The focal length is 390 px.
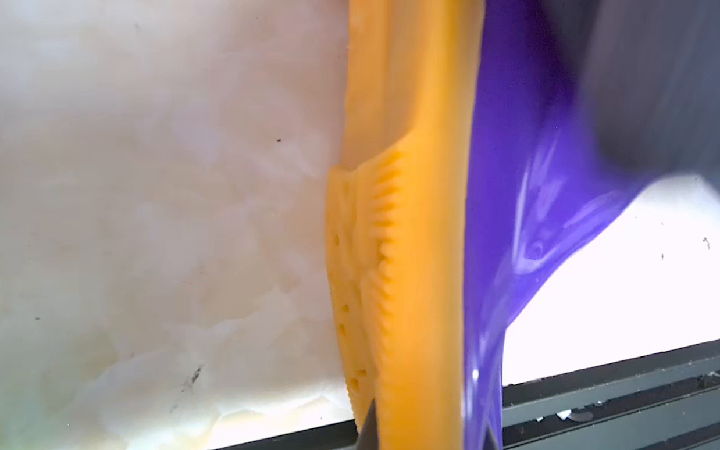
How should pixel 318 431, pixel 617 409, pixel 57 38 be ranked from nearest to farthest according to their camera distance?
pixel 57 38 < pixel 318 431 < pixel 617 409

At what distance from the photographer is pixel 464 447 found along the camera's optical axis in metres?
0.061

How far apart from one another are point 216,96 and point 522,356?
147 mm

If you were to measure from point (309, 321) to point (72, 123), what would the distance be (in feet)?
0.284

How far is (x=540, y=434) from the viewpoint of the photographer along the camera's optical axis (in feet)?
0.550

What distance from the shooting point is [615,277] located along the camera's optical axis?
6.46 inches

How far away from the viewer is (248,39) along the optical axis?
12.2 centimetres

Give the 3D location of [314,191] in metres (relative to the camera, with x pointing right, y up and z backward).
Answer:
(-0.014, 0.011, -0.133)

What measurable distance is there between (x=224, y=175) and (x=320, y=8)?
5.8cm

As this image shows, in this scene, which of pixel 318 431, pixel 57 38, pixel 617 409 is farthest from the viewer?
pixel 617 409

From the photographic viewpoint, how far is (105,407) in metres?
0.132

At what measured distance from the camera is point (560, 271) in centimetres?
15.7

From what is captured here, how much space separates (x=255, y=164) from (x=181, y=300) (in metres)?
0.045

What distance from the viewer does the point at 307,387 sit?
0.143 meters

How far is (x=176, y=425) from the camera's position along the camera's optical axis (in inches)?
5.39

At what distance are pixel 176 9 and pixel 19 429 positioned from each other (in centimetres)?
12.0

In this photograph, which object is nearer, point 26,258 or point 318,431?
point 26,258

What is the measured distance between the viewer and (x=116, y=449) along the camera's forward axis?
0.135 m

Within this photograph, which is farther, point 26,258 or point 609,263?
point 609,263

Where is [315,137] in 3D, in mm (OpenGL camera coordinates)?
(-14, 27, -130)

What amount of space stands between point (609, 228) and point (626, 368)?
66 millimetres

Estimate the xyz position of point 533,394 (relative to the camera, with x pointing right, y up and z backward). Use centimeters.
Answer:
(7.6, -6.9, -16.3)

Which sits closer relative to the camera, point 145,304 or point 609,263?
point 145,304
